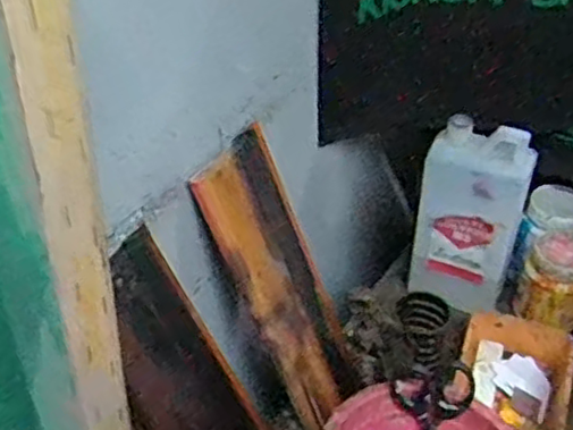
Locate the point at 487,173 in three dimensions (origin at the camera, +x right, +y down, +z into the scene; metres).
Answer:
(0.185, -0.039, 0.697)

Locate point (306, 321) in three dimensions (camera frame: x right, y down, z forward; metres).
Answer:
(0.018, 0.094, 0.663)

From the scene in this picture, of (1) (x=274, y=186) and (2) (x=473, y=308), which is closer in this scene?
(1) (x=274, y=186)

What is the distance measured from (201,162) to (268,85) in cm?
10.3

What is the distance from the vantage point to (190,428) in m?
0.53

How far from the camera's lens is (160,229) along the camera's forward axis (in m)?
0.57

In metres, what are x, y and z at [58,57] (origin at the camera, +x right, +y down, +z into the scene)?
(-0.070, -0.048, 0.228)

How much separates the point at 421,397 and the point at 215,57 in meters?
0.31

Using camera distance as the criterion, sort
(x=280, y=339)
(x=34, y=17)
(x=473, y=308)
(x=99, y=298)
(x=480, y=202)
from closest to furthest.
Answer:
(x=34, y=17) → (x=99, y=298) → (x=280, y=339) → (x=480, y=202) → (x=473, y=308)

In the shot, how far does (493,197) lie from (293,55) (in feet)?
0.75

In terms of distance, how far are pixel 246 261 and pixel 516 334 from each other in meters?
0.30

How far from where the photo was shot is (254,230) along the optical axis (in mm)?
610

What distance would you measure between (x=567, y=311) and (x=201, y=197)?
403mm

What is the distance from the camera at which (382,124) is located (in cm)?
72.1

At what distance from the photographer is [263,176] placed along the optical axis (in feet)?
2.06

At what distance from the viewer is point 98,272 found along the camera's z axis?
301 millimetres

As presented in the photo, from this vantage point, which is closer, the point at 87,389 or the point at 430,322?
the point at 87,389

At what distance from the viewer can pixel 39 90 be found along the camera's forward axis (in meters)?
0.23

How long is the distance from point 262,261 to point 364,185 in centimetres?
19.4

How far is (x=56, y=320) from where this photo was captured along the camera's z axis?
289mm

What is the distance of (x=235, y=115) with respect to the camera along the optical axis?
0.61m

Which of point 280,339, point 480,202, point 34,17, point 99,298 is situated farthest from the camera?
point 480,202

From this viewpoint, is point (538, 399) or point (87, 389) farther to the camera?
point (538, 399)
